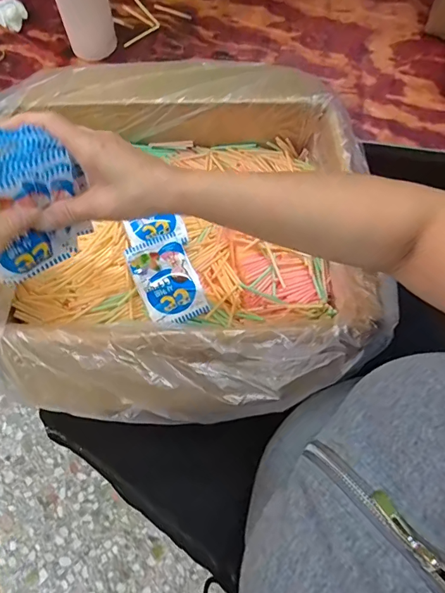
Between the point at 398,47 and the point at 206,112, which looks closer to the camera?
the point at 206,112

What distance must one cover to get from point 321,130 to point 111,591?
1.053m

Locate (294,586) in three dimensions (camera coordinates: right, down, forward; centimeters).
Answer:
(3.3, 14.0, 23.6)

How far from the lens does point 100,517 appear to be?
3.349 ft

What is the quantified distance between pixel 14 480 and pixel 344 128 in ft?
3.496

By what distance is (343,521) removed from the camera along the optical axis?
24.0cm

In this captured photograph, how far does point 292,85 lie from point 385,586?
503 millimetres

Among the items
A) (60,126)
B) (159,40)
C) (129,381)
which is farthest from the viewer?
(159,40)

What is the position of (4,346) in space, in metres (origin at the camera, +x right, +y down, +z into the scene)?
(-0.211, 0.046, 0.384)

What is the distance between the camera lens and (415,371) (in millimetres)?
280

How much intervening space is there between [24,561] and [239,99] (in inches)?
43.12

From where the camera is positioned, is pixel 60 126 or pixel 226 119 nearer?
pixel 60 126

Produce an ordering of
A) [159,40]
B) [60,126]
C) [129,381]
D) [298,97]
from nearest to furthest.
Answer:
[60,126] < [129,381] < [298,97] < [159,40]

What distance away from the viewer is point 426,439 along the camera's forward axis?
246 mm

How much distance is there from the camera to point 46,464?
1025 mm

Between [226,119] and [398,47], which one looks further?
[398,47]

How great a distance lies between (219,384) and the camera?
1.345ft

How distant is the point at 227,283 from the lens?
0.509 meters

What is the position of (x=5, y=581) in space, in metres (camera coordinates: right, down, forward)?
(-0.495, 0.628, 0.985)

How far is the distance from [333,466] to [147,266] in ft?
0.968

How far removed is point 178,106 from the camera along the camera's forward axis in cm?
46.4

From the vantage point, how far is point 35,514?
101.1 cm
